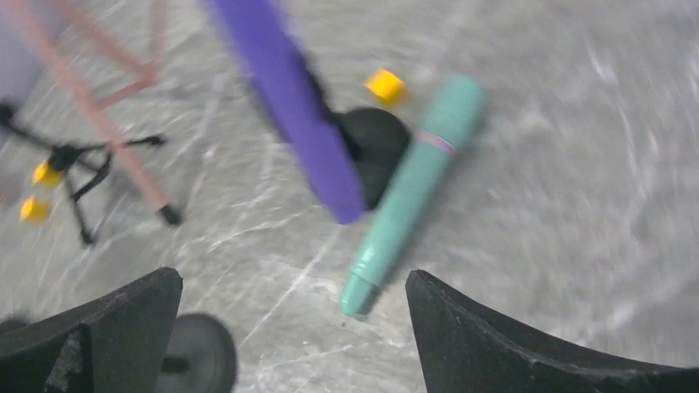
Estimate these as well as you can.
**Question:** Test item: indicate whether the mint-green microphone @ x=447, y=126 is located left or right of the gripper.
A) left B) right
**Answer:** B

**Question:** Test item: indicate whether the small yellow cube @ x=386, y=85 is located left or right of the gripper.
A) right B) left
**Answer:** A

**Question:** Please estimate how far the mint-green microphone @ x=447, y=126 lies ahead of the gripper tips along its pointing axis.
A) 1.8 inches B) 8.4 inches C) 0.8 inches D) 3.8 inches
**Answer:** B

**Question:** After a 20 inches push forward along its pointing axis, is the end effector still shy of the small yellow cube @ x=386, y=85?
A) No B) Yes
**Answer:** A

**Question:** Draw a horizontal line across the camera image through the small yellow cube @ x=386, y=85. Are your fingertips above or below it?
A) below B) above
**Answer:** A

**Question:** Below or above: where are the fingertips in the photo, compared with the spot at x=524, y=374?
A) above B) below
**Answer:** A

